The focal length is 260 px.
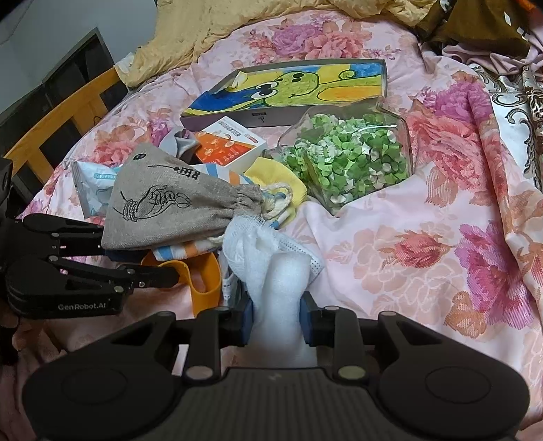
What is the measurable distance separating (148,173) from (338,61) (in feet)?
1.570

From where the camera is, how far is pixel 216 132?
0.349 metres

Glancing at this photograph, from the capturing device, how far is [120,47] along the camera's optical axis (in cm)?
110.8

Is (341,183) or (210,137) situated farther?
(210,137)

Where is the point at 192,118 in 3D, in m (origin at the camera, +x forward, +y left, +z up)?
(0.421, 0.140, 0.182)

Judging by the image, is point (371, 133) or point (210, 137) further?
point (210, 137)

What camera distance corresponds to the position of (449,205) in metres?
0.211

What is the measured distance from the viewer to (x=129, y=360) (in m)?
0.053

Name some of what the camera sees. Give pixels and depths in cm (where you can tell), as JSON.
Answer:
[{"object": "frog drawing", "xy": [294, 86], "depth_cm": 47.5}, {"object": "grey drawstring pouch", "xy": [168, 205], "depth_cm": 19.1}, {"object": "orange-white carton", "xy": [231, 146], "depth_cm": 31.6}, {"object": "white fluffy cloth", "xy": [276, 272], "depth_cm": 12.5}, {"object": "orange band", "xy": [203, 282]}, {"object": "grey face mask", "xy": [308, 258]}]

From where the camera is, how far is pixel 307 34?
53.8cm

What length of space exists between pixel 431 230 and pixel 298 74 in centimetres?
45.9

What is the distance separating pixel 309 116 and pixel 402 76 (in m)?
0.300

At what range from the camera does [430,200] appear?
213 mm

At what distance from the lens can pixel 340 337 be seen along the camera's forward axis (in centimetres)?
7.2

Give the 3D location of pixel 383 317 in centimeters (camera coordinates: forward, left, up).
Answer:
(8.3, -4.0, -3.5)

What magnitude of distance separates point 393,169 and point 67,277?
286 mm

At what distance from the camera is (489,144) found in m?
0.204

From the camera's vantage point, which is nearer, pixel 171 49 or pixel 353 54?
pixel 353 54
